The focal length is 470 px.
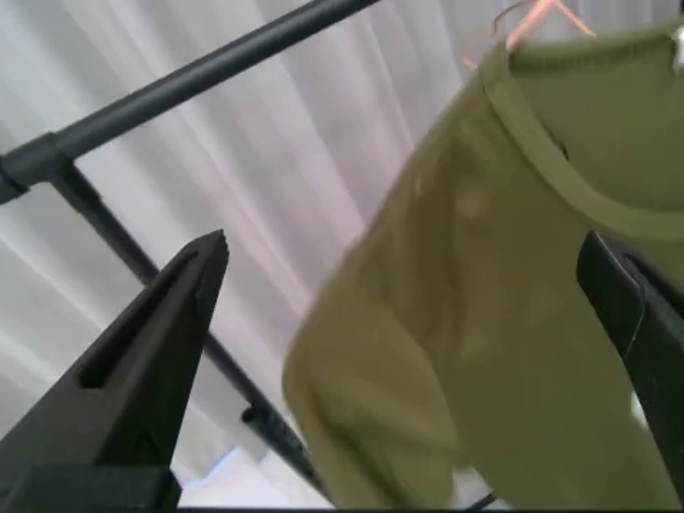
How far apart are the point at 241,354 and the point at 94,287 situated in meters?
0.414

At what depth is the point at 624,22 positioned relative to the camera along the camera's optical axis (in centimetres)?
121.3

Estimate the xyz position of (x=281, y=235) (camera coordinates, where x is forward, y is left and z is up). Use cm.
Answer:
(115.1, 14.9, 5.1)

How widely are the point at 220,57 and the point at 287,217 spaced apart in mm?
774

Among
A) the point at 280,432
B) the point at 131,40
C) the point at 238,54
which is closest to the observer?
the point at 238,54

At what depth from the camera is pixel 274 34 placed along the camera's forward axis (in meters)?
0.379

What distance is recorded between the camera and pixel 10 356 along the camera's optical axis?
1.039 metres

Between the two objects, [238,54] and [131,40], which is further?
[131,40]

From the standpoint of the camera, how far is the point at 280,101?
1003 millimetres

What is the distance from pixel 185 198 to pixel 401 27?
0.613m

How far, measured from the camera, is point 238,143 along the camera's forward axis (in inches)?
39.77

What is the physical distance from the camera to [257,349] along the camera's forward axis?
51.07 inches

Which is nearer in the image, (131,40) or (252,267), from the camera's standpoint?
(131,40)

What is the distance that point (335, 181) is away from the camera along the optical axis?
1136mm

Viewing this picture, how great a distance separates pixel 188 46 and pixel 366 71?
0.380 meters

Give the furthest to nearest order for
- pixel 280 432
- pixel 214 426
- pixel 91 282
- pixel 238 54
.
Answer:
pixel 214 426 > pixel 91 282 > pixel 280 432 > pixel 238 54

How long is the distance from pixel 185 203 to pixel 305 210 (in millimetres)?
285

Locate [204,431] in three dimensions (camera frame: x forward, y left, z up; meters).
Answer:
(1.346, 0.397, -0.506)

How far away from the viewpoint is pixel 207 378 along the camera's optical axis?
1.252 meters

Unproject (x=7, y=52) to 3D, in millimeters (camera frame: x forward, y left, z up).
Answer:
(795, 561, 344)

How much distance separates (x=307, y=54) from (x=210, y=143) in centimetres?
27.6

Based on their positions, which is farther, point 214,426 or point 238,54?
point 214,426

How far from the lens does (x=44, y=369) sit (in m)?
1.077
